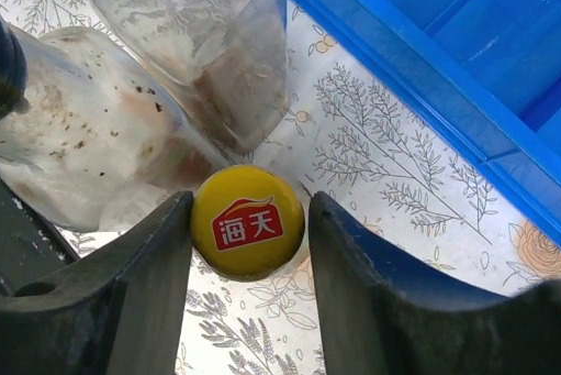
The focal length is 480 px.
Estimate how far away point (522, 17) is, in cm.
32.2
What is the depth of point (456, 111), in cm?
27.2
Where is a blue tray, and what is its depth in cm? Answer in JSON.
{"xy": [537, 86], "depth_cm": 31.4}
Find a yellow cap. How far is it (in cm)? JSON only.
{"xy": [246, 218], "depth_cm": 13.2}
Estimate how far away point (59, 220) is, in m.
0.143
